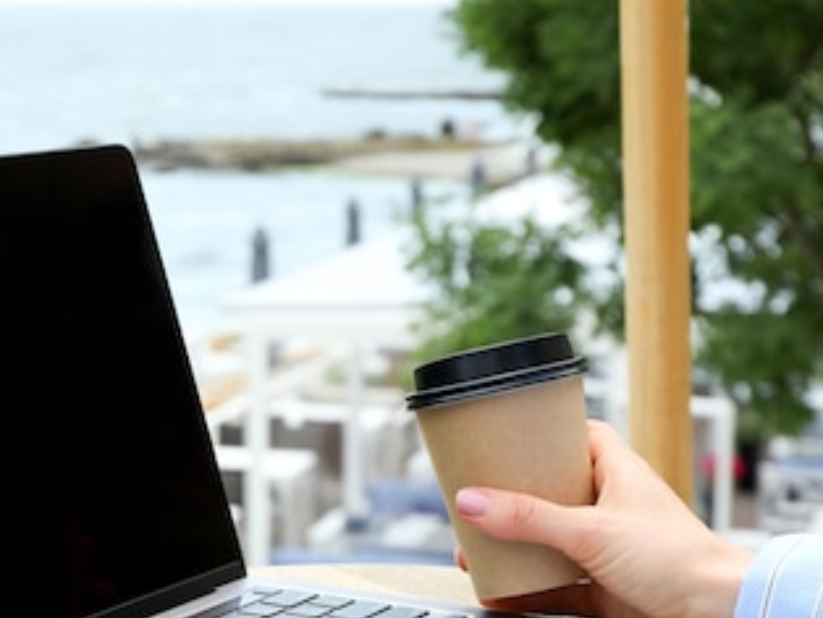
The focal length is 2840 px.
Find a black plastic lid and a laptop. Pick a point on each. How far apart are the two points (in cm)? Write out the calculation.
Black plastic lid: at (494, 370), depth ≈ 114.2 cm
Laptop: at (38, 490), depth ≈ 120.1 cm
Difference in the image plane ≈ 19.4 cm
Depth difference = 120.1 - 114.2 = 5.9 cm
Total distance = √(difference in the image plane² + depth difference²) = √(19.4² + 5.9²) = 20.3 cm
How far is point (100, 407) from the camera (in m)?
1.24
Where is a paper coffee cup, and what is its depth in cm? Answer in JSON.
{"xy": [507, 446], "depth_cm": 115.4}
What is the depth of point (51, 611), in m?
1.18
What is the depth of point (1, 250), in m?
1.21
